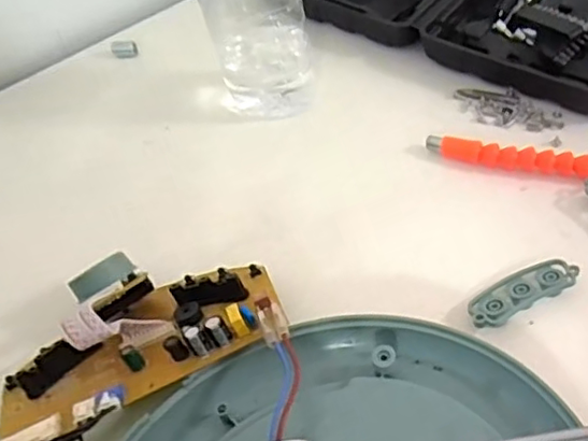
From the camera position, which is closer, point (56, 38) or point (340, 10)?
point (340, 10)

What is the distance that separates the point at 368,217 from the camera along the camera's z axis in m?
0.416

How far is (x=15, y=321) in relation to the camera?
16.41 inches

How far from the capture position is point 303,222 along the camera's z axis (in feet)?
1.392

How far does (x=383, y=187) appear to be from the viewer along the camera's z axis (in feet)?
1.413

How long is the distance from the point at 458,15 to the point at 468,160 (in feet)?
0.533

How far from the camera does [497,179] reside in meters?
0.412

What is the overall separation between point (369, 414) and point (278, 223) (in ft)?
0.514

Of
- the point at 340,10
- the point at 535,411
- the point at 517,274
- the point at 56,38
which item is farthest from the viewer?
the point at 56,38

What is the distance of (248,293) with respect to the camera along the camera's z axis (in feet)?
1.211

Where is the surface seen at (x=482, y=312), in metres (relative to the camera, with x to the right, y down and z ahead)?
(0.105, 0.052, 0.345)

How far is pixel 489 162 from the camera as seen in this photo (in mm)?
416

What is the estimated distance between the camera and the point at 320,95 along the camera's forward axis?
0.503m

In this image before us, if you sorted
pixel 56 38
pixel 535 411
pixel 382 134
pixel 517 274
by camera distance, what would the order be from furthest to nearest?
1. pixel 56 38
2. pixel 382 134
3. pixel 517 274
4. pixel 535 411

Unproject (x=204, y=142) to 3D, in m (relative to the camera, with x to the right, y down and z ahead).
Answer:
(-0.061, -0.057, 0.494)

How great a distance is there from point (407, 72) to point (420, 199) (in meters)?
0.133

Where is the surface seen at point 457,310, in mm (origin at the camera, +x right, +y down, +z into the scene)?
(95, 53, 359)

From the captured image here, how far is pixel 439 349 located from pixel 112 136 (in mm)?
307

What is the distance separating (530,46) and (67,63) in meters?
0.378

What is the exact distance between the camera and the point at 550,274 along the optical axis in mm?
354

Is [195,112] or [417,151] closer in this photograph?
[417,151]

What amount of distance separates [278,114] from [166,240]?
134 mm

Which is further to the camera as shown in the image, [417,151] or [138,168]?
[138,168]
